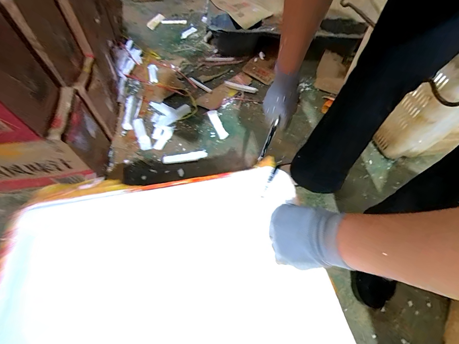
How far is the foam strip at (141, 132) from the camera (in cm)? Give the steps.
Opposite edges: (135, 118), (147, 150)
Physical size ~ 11.3 cm
Size in the image = sqrt((147 - 135)**2 + (150 - 118)**2) = 34 px
Focal length ~ 230 px
Distance from the camera = focal length * physical size / size in the image = 230 * 11.3 / 34 = 76.4 cm
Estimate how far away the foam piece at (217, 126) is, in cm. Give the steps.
Opposite edges: (210, 110), (225, 139)
Physical size ~ 11.8 cm
Size in the image = sqrt((225 - 210)**2 + (139 - 110)**2) = 33 px
Distance from the camera = focal length * physical size / size in the image = 230 * 11.8 / 33 = 82.2 cm
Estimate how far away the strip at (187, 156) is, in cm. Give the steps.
Opposite edges: (162, 161), (207, 154)
Physical size ~ 15.3 cm
Size in the image = sqrt((207 - 162)**2 + (161 - 154)**2) = 46 px
Distance from the camera = focal length * physical size / size in the image = 230 * 15.3 / 46 = 76.5 cm
